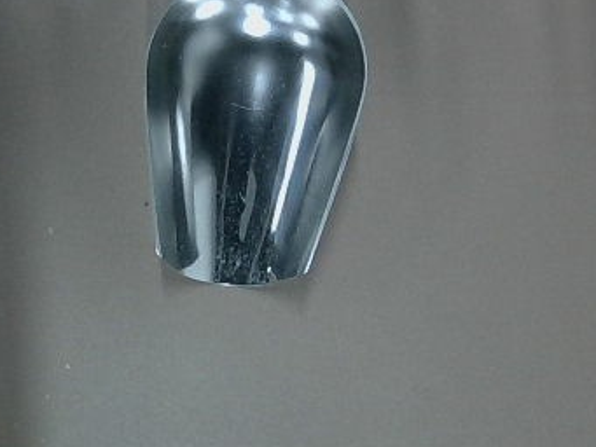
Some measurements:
From the viewpoint of this photo, the spot at (172,203) is 35.9 centimetres away.
From the viewpoint of this photo, the spot at (516,381) is 40.8 centimetres away.
The distance from the spot at (247,306) to the spot at (516,381) is 13.7 centimetres.
The spot at (200,266) lies at roughly 37.0 centimetres from the camera.
From the viewpoint of this photo, the spot at (507,397) is 40.8 centimetres away.
The camera sees the spot at (296,109) at a depth of 35.4 centimetres.
